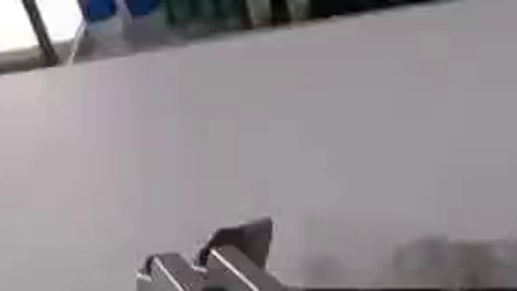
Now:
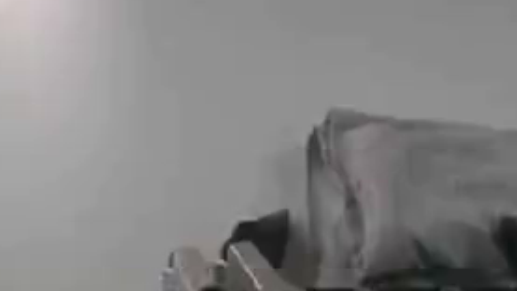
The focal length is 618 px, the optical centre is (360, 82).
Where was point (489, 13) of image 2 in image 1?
out of view
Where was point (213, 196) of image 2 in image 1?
out of view
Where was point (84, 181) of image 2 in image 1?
out of view
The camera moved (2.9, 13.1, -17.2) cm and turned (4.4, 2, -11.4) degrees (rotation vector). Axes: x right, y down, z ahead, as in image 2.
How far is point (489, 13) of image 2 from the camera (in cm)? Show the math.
Match in image 1: out of view, so can't triangulate
Depth by eye: about 43.1 cm
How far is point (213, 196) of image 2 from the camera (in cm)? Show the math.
Match in image 1: out of view, so can't triangulate
Depth by eye: about 24.2 cm
